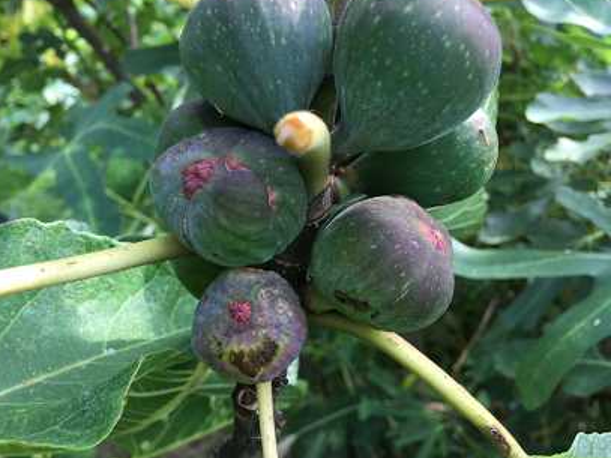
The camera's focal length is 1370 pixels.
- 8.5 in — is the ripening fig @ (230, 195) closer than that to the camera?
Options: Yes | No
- No
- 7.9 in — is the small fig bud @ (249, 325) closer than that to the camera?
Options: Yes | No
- No
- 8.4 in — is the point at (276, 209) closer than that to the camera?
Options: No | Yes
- No
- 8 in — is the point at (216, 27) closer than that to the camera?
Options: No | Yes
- No
